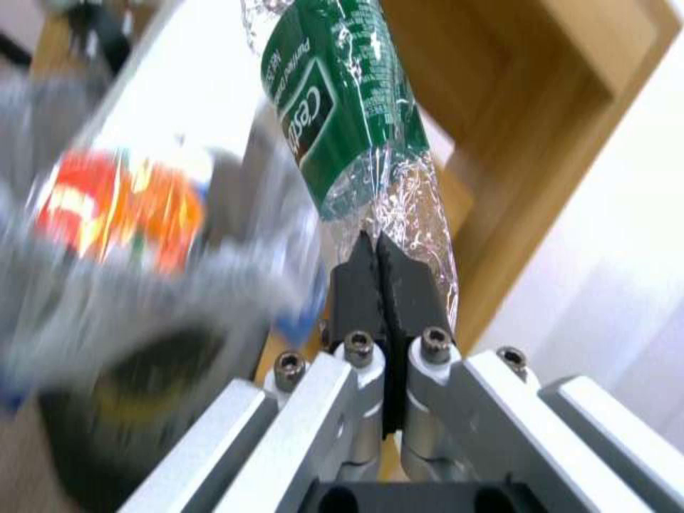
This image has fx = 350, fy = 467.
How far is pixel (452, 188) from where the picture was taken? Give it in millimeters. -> Roughly 557 mm
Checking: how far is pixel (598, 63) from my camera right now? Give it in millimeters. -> Roughly 494 mm
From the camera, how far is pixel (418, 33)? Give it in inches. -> Roughly 29.6 in
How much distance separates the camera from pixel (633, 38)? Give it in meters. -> Roughly 0.491 m
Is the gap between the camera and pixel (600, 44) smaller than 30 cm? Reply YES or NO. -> NO
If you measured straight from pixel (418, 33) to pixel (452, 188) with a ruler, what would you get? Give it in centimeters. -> Roughly 34.3 cm
